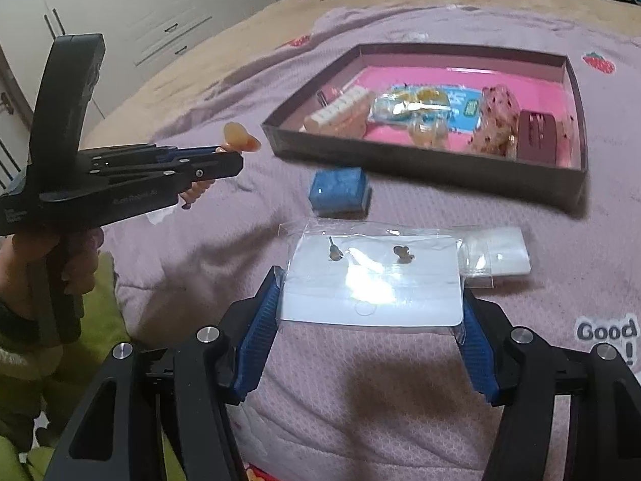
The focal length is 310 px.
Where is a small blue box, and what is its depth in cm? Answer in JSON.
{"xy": [337, 191], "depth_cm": 23.9}
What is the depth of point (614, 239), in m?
0.168
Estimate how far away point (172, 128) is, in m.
0.454
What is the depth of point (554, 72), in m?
0.318
